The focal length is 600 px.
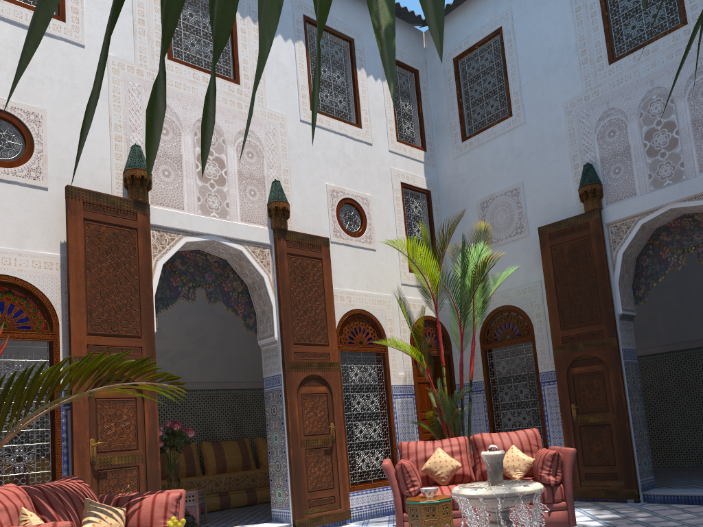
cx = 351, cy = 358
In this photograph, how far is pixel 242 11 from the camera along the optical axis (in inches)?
206

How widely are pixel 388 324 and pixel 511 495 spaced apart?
348 cm

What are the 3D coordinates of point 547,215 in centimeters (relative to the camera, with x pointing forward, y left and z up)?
(567, -185, 135)

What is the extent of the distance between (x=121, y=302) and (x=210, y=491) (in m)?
2.68

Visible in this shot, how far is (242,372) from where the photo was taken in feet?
24.2

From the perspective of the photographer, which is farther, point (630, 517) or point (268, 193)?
point (268, 193)

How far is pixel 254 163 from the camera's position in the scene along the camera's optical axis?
507cm

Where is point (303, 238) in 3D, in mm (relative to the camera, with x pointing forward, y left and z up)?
(5213, 420, 1041)

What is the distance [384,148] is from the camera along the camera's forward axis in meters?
6.19

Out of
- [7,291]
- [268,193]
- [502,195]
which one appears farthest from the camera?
[502,195]

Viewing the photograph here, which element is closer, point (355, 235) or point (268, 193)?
point (268, 193)

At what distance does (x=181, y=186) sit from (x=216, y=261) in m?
0.68

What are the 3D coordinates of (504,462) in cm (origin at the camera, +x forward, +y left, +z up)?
(445, -113, -77)

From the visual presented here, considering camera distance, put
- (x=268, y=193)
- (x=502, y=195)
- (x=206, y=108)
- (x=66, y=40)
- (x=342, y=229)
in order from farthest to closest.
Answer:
(x=502, y=195) → (x=342, y=229) → (x=268, y=193) → (x=66, y=40) → (x=206, y=108)

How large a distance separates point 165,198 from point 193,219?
25 centimetres

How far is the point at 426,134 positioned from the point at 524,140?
1.22m

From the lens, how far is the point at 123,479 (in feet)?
12.9

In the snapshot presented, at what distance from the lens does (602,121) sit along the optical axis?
17.3 ft

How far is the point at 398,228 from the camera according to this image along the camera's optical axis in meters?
6.13

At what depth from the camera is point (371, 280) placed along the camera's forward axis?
578 centimetres

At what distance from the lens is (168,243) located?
4449 millimetres

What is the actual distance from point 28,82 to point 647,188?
15.4ft

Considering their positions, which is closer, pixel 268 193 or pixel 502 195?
pixel 268 193
